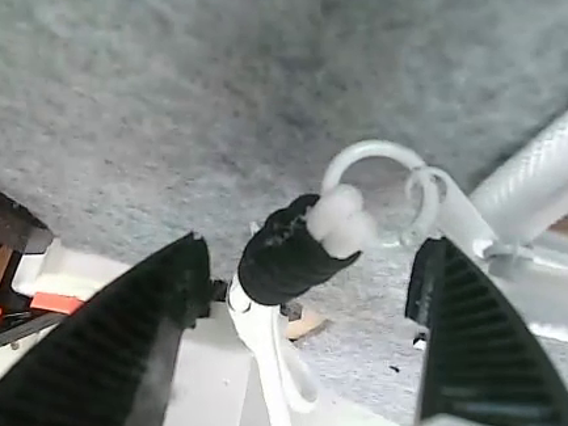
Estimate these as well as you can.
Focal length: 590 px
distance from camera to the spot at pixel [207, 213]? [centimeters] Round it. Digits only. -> 17
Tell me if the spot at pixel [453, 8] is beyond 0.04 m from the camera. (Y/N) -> Y
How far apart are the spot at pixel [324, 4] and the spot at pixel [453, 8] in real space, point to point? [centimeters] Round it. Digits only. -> 2
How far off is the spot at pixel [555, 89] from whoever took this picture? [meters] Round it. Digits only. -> 0.10
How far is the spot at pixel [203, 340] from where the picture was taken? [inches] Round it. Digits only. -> 8
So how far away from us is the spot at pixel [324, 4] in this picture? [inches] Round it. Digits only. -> 4
